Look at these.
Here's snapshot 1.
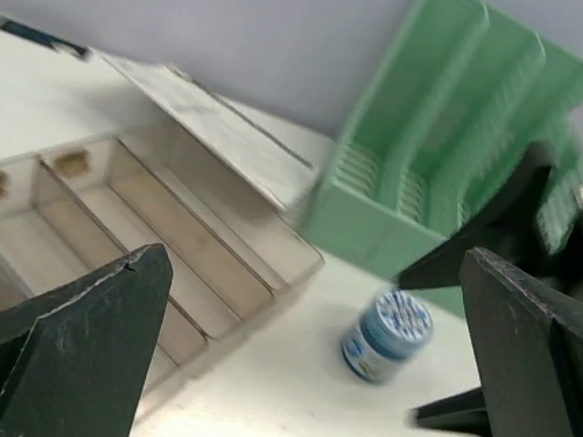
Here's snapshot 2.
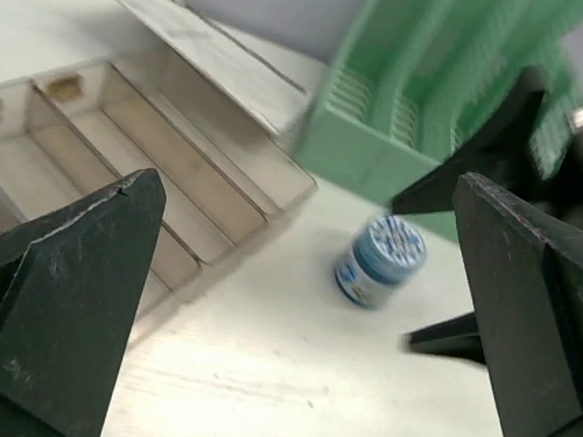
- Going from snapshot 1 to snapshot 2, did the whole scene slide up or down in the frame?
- up
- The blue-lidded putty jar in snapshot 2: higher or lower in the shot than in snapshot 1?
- higher
